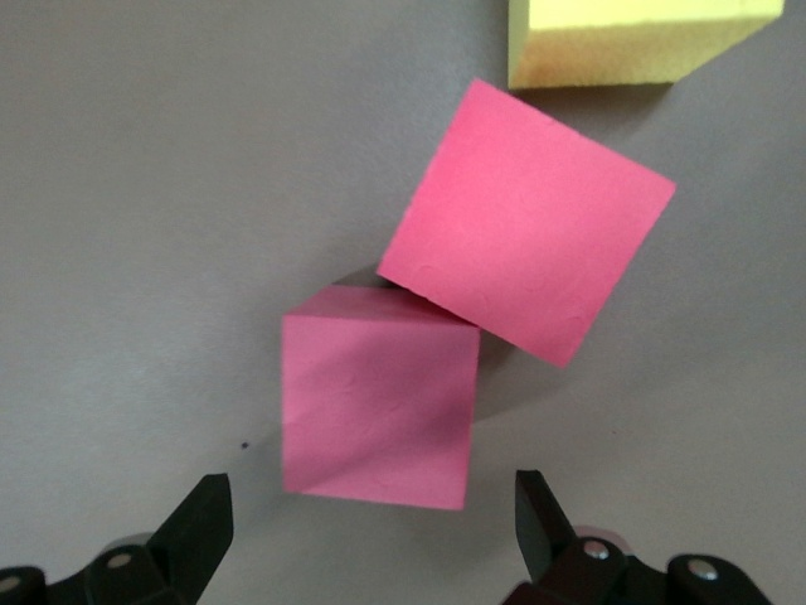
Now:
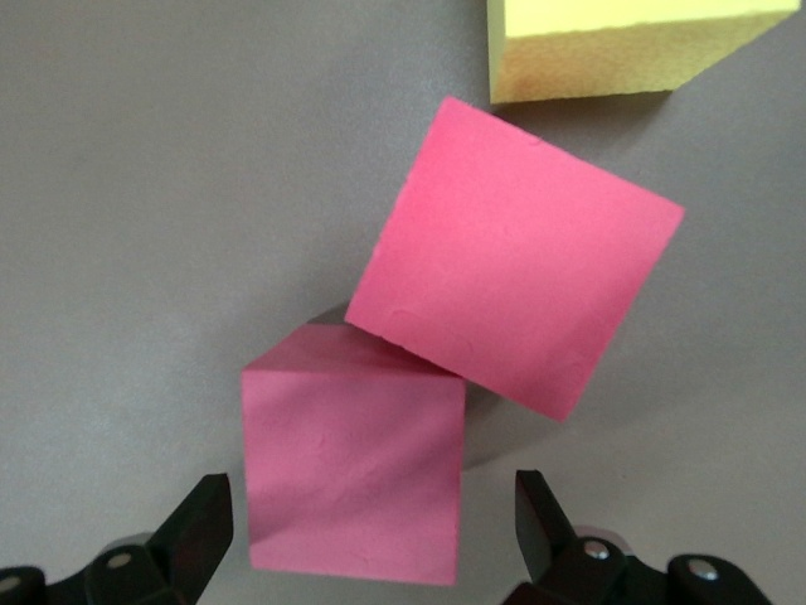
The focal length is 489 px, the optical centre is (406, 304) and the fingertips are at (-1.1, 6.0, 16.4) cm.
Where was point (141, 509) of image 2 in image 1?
[171, 452]
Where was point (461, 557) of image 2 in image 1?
[470, 491]
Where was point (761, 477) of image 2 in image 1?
[736, 436]
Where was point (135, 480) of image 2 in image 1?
[167, 425]
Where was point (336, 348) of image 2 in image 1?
[364, 303]
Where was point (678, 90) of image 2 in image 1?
[678, 82]
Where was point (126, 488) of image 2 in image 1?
[158, 432]
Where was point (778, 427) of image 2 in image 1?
[754, 391]
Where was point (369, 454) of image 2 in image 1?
[393, 392]
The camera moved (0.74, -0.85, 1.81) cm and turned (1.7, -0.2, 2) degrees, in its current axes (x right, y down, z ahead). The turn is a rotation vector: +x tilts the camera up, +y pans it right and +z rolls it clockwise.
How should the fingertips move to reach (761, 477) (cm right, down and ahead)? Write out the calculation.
Same point in image 1: (736, 436)
Lens distortion: small
With the camera's turn undone = (736, 436) rotated by (-1.7, 0.2, -2) degrees = (746, 440)
Disparity in y = 440 - 477 = -37 px
Pixels from centre = 440 - 304 = 136 px
Depth = (focal length × move down - pixels from centre × move ahead) / disparity = (489 × (-0.85) - 136 × 1.81) / (-37) = (-415.65 - 246.16) / (-37) = -661.81 / (-37) = 17.9 cm
Right of the camera ≈ 13.2 cm
Down from the camera ≈ 6.4 cm
From the fingertips = (right, down, depth) - fingertips = (13.2, 6.4, 17.9) - (-1.1, 6.0, 16.4) = (14.3, 0.4, 1.5) cm
Would the fingertips close on that exact spot? no
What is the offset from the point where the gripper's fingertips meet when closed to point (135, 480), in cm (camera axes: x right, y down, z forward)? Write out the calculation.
Same point in image 1: (167, 425)
Lens distortion: small
With the camera's turn undone = (167, 425) rotated by (-1.7, 0.2, -2) degrees = (172, 449)
Disparity in x = 172 - 135 = 37 px
Pixels from centre = 172 - 406 = -234 px
Depth = (focal length × move right - pixels from centre × move ahead) / disparity = (489 × 0.74 - (-234) × 1.81) / 37 = (361.86 - (-423.54)) / 37 = 785.4 / 37 = 21.2 cm
Right of the camera ≈ -11.9 cm
Down from the camera ≈ 7.7 cm
From the fingertips = (right, down, depth) - fingertips = (-11.9, 7.7, 21.2) - (-1.1, 6.0, 16.4) = (-10.8, 1.7, 4.8) cm
Would the fingertips close on that exact spot? no
